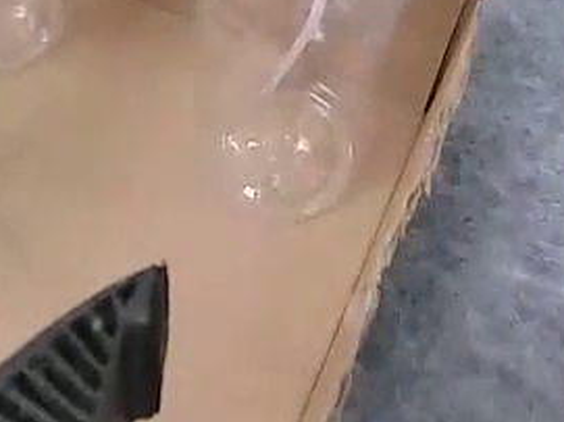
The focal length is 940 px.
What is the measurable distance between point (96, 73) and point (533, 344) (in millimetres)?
166

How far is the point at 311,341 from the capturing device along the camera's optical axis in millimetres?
282

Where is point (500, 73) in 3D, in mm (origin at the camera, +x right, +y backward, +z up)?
(74, -316, 47)

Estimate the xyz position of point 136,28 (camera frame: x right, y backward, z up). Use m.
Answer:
(-0.051, -0.325, 0.064)

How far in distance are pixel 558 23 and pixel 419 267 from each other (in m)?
0.11

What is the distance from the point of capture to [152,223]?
0.30 metres

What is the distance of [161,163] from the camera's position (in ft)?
1.00

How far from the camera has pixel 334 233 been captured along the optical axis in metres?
0.30

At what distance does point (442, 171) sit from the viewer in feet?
0.98

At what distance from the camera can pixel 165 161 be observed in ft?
1.00

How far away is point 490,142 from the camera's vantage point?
30.4 cm

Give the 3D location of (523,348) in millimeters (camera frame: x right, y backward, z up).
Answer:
(70, -276, -40)

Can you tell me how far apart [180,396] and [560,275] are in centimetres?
11.9

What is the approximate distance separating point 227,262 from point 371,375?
0.06 metres

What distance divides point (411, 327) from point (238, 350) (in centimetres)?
5.1

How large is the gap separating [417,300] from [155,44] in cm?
12.7

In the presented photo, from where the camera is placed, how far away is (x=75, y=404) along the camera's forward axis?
10.9 centimetres

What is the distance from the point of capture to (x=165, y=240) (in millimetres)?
294
